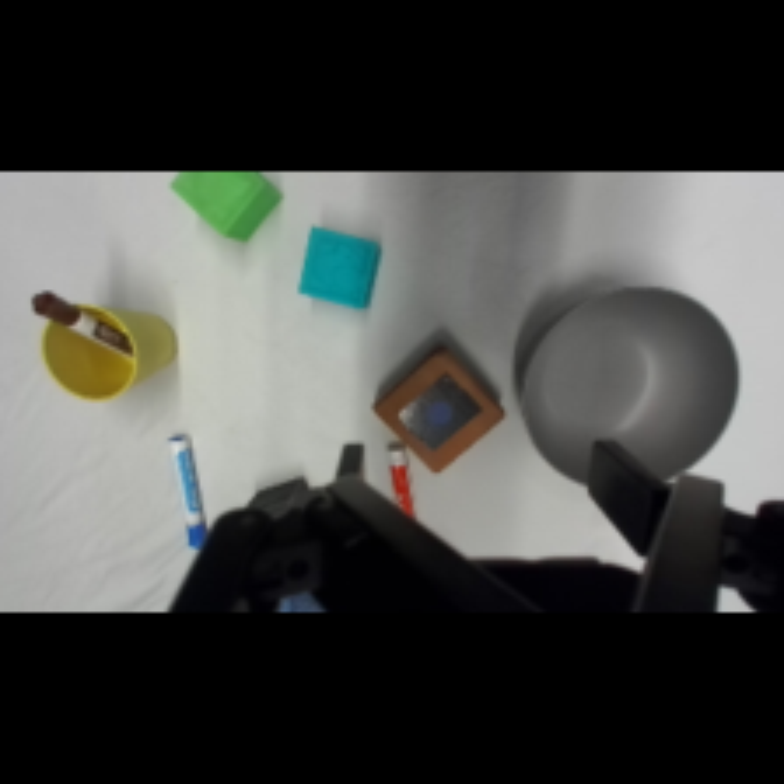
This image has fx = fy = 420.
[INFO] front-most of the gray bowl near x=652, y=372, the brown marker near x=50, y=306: brown marker
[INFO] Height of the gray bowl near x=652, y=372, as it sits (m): 0.049
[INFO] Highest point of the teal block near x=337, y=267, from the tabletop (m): 0.050
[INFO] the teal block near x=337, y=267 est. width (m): 0.061
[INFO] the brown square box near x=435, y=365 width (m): 0.087
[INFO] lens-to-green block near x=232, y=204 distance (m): 0.341
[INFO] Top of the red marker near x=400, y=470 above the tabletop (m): 0.015
